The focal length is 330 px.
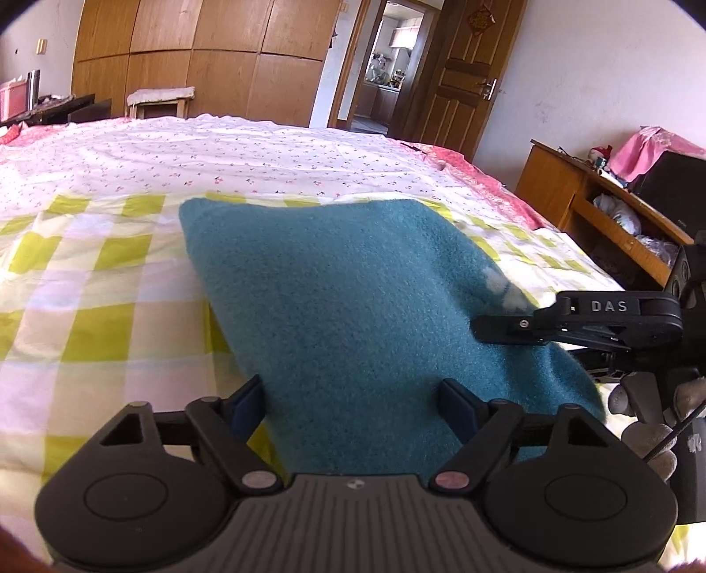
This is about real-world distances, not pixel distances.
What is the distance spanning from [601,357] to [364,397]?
0.497ft

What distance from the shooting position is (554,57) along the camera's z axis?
1.33 metres

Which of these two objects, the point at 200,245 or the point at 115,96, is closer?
the point at 200,245

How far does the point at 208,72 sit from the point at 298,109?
24.13 inches

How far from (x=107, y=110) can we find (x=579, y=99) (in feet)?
8.00

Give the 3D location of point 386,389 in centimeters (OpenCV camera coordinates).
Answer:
(1.4, 3.6, 14.2)

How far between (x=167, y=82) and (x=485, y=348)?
2052 mm

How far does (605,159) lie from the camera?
1.17 m

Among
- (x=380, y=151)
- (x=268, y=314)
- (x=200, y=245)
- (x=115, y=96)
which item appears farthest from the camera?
(x=115, y=96)

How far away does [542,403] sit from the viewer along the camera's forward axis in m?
0.16

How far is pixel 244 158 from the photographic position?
0.52m

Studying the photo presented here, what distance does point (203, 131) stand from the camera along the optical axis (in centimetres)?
64.4

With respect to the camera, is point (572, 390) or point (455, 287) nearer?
point (572, 390)

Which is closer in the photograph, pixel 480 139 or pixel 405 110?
pixel 480 139

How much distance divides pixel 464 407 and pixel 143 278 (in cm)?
25.3

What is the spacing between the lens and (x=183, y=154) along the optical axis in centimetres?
48.4

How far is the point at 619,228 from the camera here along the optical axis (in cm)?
89.8

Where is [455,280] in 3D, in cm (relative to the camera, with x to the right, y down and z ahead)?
(6.7, -1.8, 21.4)

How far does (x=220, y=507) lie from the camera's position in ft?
0.16

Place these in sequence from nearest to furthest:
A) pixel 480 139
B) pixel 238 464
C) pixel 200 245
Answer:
pixel 238 464, pixel 200 245, pixel 480 139

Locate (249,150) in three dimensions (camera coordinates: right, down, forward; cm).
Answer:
(-20.6, -30.6, 56.8)

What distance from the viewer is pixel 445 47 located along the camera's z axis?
2.05 m

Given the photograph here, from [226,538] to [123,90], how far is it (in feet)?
7.10
